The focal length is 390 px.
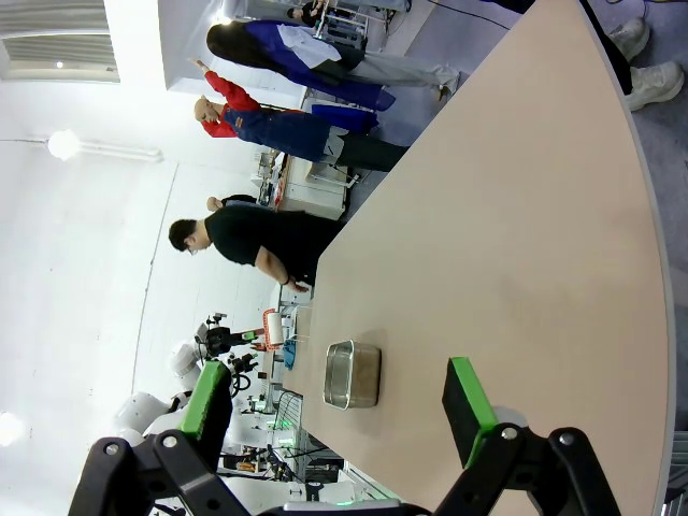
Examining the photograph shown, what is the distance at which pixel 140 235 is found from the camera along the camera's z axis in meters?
4.475

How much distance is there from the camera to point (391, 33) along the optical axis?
3.611 m

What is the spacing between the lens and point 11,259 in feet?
12.457

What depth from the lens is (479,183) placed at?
1.522ft

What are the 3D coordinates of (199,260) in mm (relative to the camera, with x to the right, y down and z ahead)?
(-1867, -62, 4749)

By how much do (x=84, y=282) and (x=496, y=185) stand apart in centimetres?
513.0

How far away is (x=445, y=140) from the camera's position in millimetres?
572

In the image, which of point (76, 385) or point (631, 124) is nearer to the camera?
point (631, 124)

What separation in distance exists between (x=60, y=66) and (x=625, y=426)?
17.175 ft

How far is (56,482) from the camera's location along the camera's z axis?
145.27 inches

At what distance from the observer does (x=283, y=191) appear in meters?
4.059

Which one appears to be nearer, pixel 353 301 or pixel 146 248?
pixel 353 301

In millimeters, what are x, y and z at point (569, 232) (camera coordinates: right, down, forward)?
(199, -29, 308)

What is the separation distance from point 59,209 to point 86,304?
1.316m

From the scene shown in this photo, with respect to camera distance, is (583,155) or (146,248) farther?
(146,248)

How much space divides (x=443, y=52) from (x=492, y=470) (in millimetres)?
2888

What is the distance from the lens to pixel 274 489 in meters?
0.954

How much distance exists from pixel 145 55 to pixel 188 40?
20.43 inches

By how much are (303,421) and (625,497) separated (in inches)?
43.37

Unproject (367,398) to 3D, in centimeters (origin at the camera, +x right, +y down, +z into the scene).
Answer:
(3.7, 22.7, 64.2)

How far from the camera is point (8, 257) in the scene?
3.776 m

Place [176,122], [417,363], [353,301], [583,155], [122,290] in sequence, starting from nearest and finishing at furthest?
[583,155] → [417,363] → [353,301] → [176,122] → [122,290]

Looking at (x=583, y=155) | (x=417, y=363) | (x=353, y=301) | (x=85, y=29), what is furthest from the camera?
(x=85, y=29)
